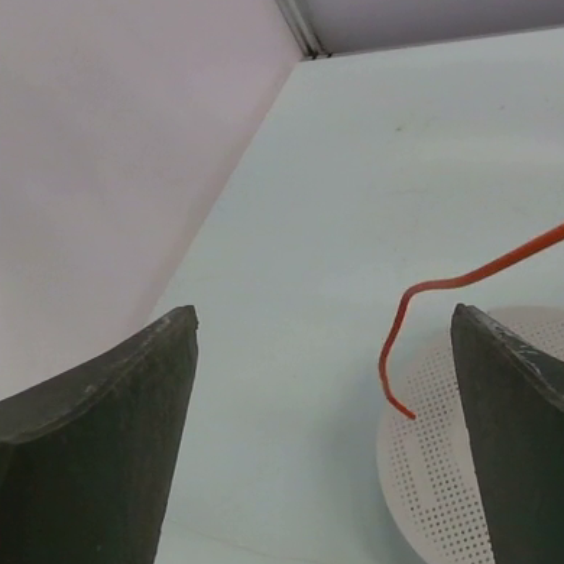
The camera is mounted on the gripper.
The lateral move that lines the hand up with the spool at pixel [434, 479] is 7.2 centimetres right.
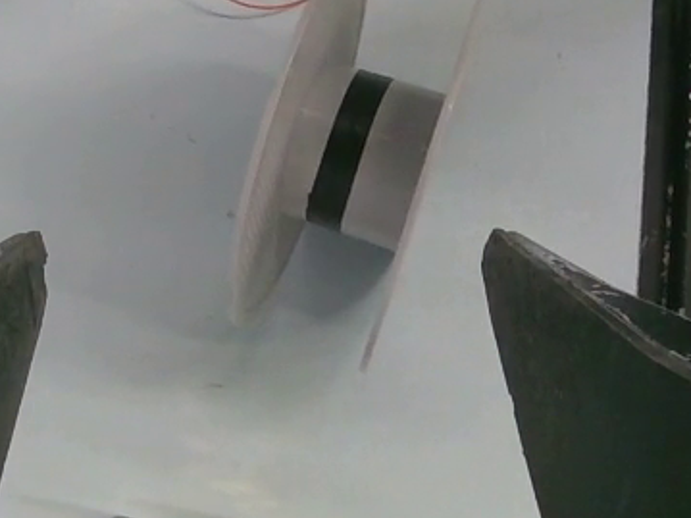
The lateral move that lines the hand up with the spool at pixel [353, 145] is 3.9 centimetres right.
